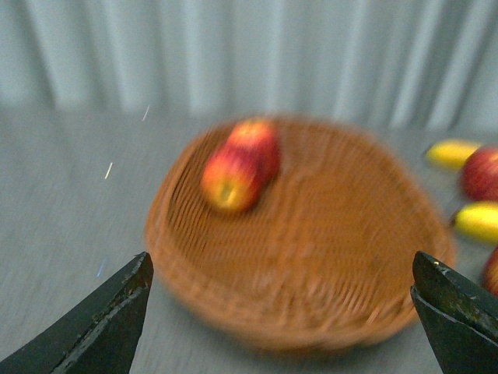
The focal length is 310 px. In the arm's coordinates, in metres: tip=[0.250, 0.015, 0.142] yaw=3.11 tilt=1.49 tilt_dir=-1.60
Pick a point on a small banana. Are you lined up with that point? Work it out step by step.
Small banana: at (476, 220)
Where the gripper would land if lowered straight down: below the picture
Gap right in the picture ≈ 0.236 m
Gap up in the picture ≈ 0.179 m
Picture right, in the arm's axes = (cos(yaw), sin(yaw)) = (cos(3.11), sin(3.11)) = (-1.000, 0.032)
Picture up, in the arm's axes = (-sin(yaw), cos(yaw)) = (-0.032, -1.000)
Move = gap right × picture right + gap up × picture up = 0.236 × (-1.000, 0.032) + 0.179 × (-0.032, -1.000) = (-0.242, -0.171) m
New position = tip + move = (0.250, 0.015) + (-0.242, -0.171) = (0.008, -0.156) m
Distance to move = √((-0.242)² + (-0.171)²) = 0.296 m
Lined up (within 0.02 m)? 0.296 ≥ 0.02, so no
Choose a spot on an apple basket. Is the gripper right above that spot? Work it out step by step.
Apple basket: at (303, 274)
Where the gripper would land if lowered straight down: below the picture
Gap right in the picture ≈ 0.044 m
Gap up in the picture ≈ 0.107 m
Picture right, in the arm's axes = (cos(yaw), sin(yaw)) = (cos(3.11), sin(3.11)) = (-1.000, 0.032)
Picture up, in the arm's axes = (-sin(yaw), cos(yaw)) = (-0.032, -1.000)
Move = gap right × picture right + gap up × picture up = 0.044 × (-1.000, 0.032) + 0.107 × (-0.032, -1.000) = (-0.047, -0.106) m
New position = tip + move = (0.250, 0.015) + (-0.047, -0.106) = (0.203, -0.091) m
Distance to move = √((-0.047)² + (-0.106)²) = 0.116 m
Lined up (within 0.02 m)? 0.116 ≥ 0.02, so no
